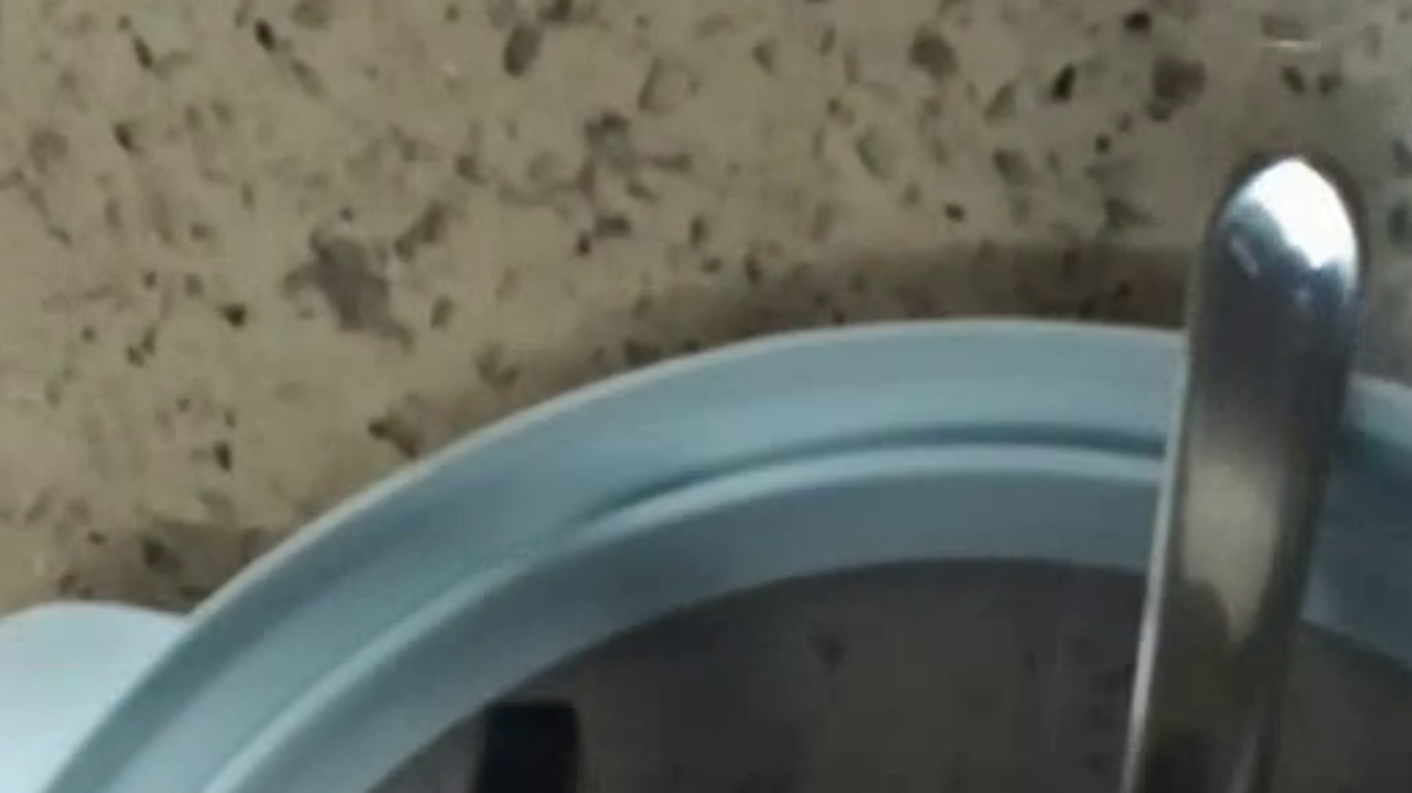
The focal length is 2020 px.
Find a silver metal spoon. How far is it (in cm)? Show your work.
Location: (1217, 653)
Opposite edges: (1135, 677), (1279, 698)
Span in the image = √((1279 - 1135)² + (698 - 677)²) = 146 px
Physical span ≈ 1.1 cm
Depth = focal length · physical span / span in the image = 2020 · 1.1 / 146 = 15.2 cm
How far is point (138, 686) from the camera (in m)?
0.153
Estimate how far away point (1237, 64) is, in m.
0.180
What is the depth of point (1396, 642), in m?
0.167
